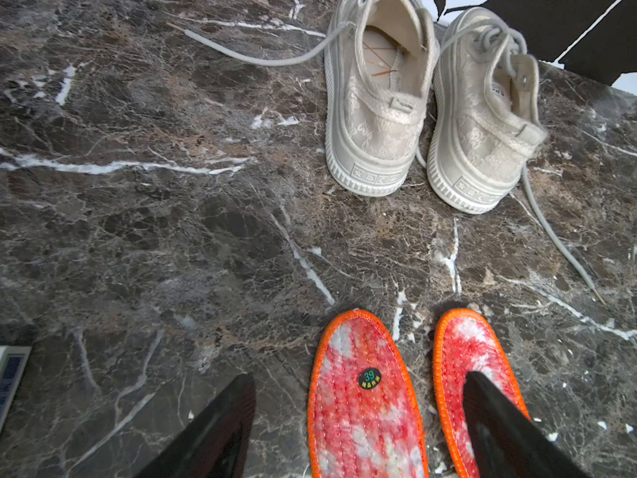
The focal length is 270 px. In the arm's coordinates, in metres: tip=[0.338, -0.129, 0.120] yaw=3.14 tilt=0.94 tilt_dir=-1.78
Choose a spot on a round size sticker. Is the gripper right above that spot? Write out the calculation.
Round size sticker: pixel (370, 376)
Where the gripper would land: (315, 376)
Gap right in the image ≈ 0.038 m
Gap up in the image ≈ -0.001 m
Image right, in the arm's axes = (cos(yaw), sin(yaw)) = (cos(3.14), sin(3.14)) = (-1.000, 0.002)
Image up, in the arm's axes = (-sin(yaw), cos(yaw)) = (-0.002, -1.000)
Move = gap right × image right + gap up × image up = 0.038 × (-1.000, 0.002) + (-0.001) × (-0.002, -1.000) = (-0.038, 0.001) m
New position = tip + move = (0.338, -0.129) + (-0.038, 0.001) = (0.300, -0.128) m
Distance to move = √((-0.038)² + 0.001²) = 0.038 m
Lined up (within 0.02 m)? 0.038 ≥ 0.02, so no
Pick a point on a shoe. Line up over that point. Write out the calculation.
Shoe: pixel (488, 133)
Where the gripper would land: (315, 376)
Gap right in the image ≈ 0.121 m
Gap up in the image ≈ 0.163 m
Image right, in the arm's axes = (cos(yaw), sin(yaw)) = (cos(3.14), sin(3.14)) = (-1.000, 0.002)
Image up, in the arm's axes = (-sin(yaw), cos(yaw)) = (-0.002, -1.000)
Move = gap right × image right + gap up × image up = 0.121 × (-1.000, 0.002) + 0.163 × (-0.002, -1.000) = (-0.121, -0.163) m
New position = tip + move = (0.338, -0.129) + (-0.121, -0.163) = (0.217, -0.292) m
Distance to move = √((-0.121)² + (-0.163)²) = 0.203 m
Already lined up (within 0.02 m)? 0.203 ≥ 0.02, so no
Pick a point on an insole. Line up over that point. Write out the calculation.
Insole: pixel (384, 53)
Where the gripper would land: (315, 376)
Gap right in the image ≈ 0.056 m
Gap up in the image ≈ 0.297 m
Image right, in the arm's axes = (cos(yaw), sin(yaw)) = (cos(3.14), sin(3.14)) = (-1.000, 0.002)
Image up, in the arm's axes = (-sin(yaw), cos(yaw)) = (-0.002, -1.000)
Move = gap right × image right + gap up × image up = 0.056 × (-1.000, 0.002) + 0.297 × (-0.002, -1.000) = (-0.057, -0.297) m
New position = tip + move = (0.338, -0.129) + (-0.057, -0.297) = (0.281, -0.426) m
Distance to move = √((-0.057)² + (-0.297)²) = 0.302 m
Already lined up (within 0.02 m)? 0.302 ≥ 0.02, so no
